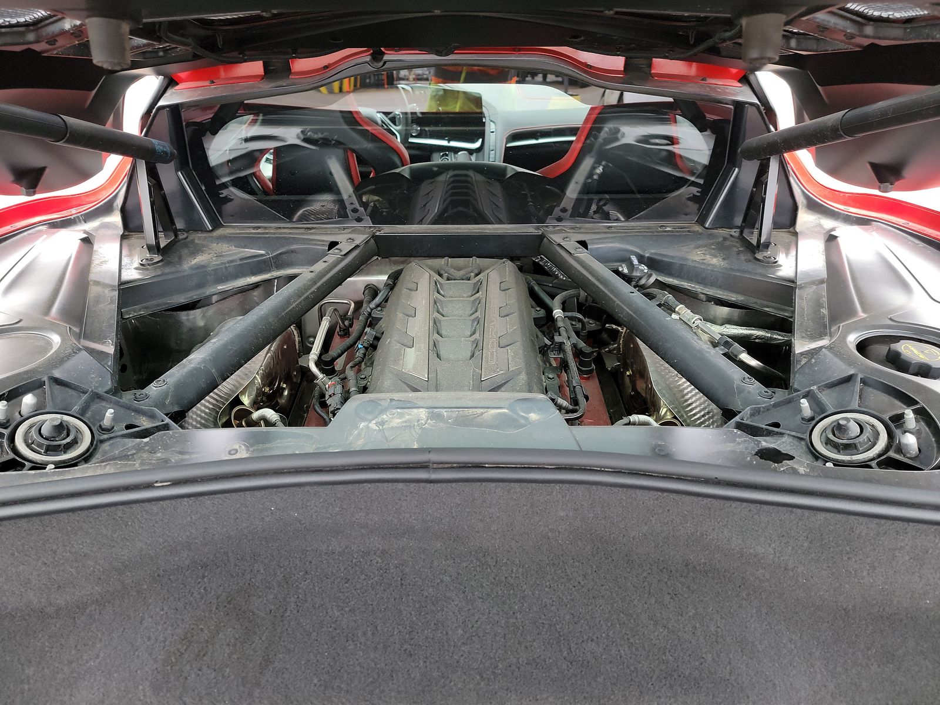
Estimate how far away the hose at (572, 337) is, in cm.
122.7
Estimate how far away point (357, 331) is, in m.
1.222
